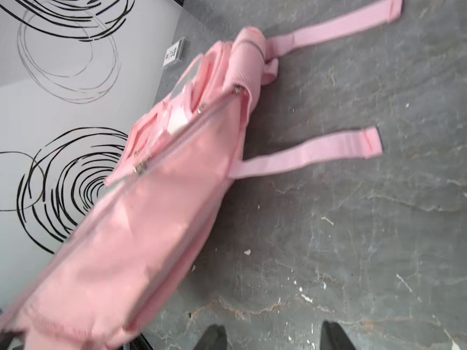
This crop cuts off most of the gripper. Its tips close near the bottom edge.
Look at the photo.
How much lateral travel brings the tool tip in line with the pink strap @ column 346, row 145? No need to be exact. 8 cm right
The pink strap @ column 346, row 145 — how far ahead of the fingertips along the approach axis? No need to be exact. 20 cm
